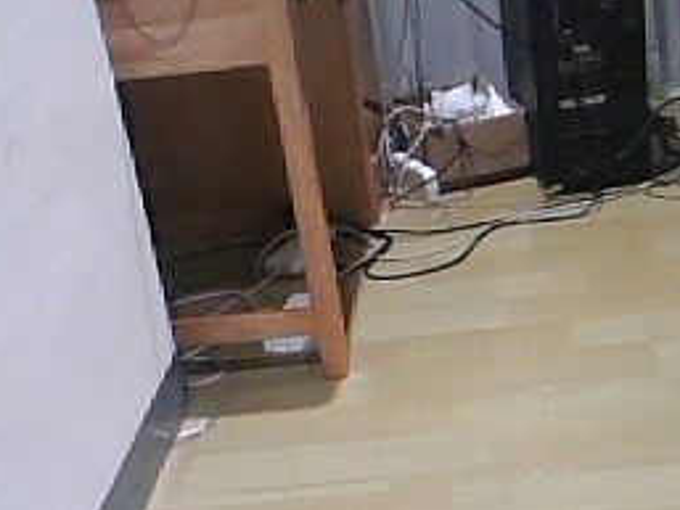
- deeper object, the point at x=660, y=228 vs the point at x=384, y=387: The point at x=660, y=228
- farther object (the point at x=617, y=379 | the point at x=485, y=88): The point at x=485, y=88
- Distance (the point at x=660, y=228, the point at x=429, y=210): 2 feet
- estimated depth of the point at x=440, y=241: 9 feet
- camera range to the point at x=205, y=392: 8 feet
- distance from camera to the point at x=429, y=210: 10 feet
